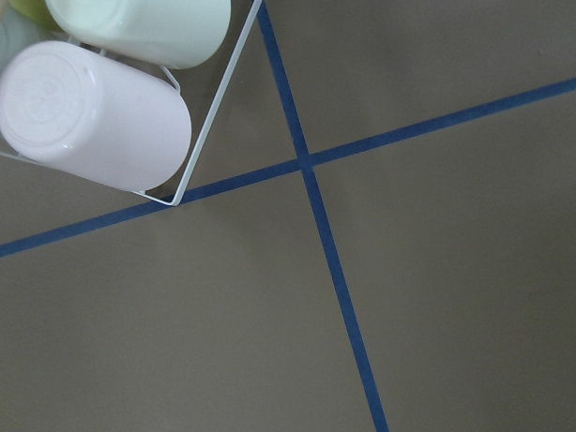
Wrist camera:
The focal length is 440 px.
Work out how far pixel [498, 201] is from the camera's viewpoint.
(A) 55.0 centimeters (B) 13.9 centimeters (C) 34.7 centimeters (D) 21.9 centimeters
(C)
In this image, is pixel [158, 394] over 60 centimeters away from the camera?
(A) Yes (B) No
(B)
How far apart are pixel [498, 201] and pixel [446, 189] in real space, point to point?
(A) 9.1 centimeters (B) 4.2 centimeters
(B)
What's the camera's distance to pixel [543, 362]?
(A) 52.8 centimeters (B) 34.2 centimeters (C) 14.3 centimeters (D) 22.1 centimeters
(B)
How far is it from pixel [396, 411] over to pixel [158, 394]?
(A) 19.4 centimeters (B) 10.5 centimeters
(A)
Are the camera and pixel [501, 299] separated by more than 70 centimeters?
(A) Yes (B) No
(B)
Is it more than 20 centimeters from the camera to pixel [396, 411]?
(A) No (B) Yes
(B)
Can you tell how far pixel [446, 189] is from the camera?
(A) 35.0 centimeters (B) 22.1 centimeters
(A)
